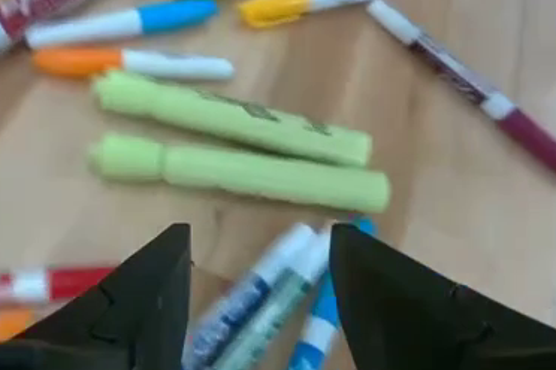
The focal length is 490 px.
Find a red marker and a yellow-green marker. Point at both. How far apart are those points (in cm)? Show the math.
Red marker: pixel (477, 91), depth ≈ 24.5 cm
Yellow-green marker: pixel (189, 108), depth ≈ 20.1 cm
Difference in the image plane ≈ 14.5 cm
Depth difference = 24.5 - 20.1 = 4.4 cm
Total distance = √(difference in the image plane² + depth difference²) = √(14.5² + 4.4²) = 15.2 cm
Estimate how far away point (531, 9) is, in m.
0.292
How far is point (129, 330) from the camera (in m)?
0.061
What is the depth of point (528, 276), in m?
0.214
